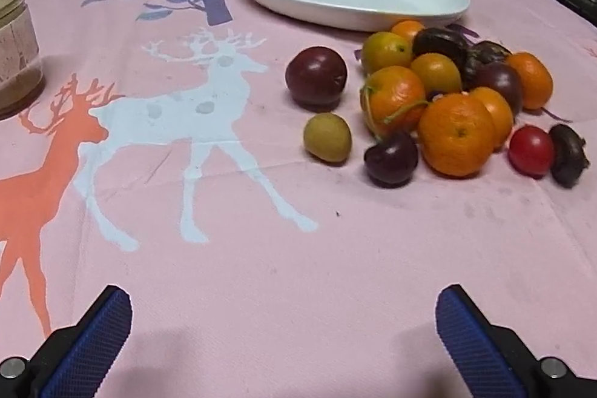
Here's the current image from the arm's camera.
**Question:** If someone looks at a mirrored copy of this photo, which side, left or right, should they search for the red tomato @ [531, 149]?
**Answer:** left

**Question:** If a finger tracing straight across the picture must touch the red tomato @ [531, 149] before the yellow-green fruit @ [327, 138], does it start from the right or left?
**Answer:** right

